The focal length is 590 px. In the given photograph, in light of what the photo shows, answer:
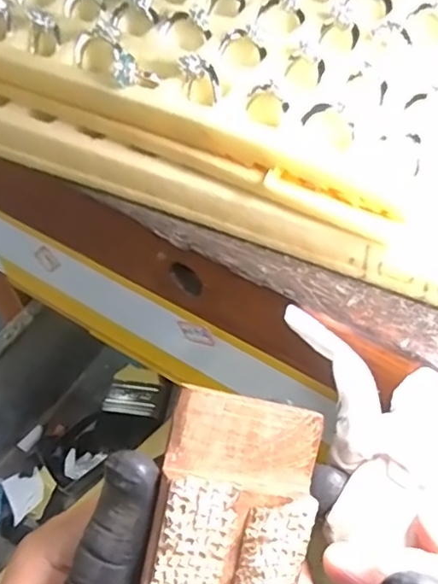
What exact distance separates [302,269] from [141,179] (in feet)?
0.239

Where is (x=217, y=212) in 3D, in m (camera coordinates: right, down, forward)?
(0.001, -0.026, 0.240)

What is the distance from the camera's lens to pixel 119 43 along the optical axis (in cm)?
26.7

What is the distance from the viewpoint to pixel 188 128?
0.771 ft

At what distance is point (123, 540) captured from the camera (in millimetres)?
165

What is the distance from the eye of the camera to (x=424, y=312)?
203mm

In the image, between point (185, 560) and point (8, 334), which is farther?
point (8, 334)

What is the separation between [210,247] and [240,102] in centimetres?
5.0

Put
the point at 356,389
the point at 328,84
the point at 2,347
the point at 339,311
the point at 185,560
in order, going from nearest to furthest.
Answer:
the point at 185,560 → the point at 356,389 → the point at 339,311 → the point at 328,84 → the point at 2,347

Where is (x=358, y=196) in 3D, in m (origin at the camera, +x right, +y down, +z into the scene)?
(0.047, -0.029, 0.206)

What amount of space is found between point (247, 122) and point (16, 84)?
107 mm

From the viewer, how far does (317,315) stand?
0.696 feet

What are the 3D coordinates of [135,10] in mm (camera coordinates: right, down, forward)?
(-30, -104, 282)

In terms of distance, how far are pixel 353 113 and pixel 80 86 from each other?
10.3cm

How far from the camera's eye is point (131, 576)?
165mm

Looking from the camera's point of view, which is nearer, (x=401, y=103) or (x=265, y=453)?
(x=265, y=453)

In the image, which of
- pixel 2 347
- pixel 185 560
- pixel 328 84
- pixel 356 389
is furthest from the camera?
pixel 2 347

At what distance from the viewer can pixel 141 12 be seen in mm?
282

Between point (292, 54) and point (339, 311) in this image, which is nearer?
point (339, 311)

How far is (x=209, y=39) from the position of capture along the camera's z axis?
261mm

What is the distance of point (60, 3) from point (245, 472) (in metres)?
0.216

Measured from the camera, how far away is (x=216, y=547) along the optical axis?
0.528ft

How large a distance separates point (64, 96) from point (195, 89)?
0.177 ft
